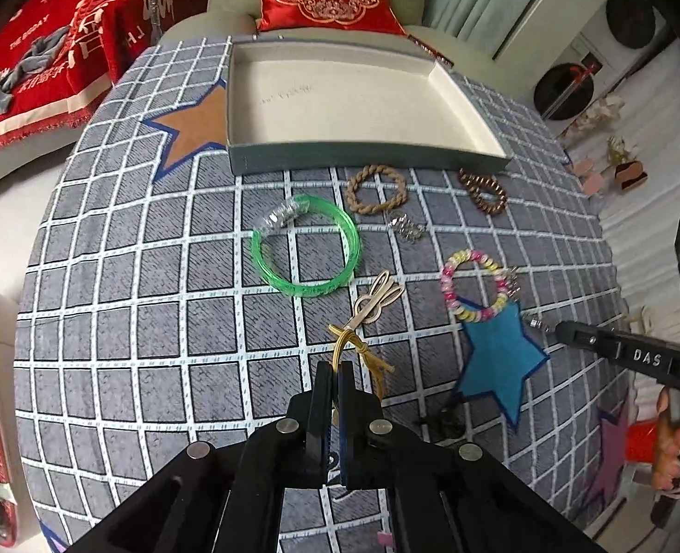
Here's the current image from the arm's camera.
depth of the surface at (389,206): 22.6 cm
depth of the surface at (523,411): 19.7 cm
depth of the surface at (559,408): 20.7 cm
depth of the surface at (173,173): 20.1 cm
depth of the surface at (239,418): 15.3 cm
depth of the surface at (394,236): 22.3 cm
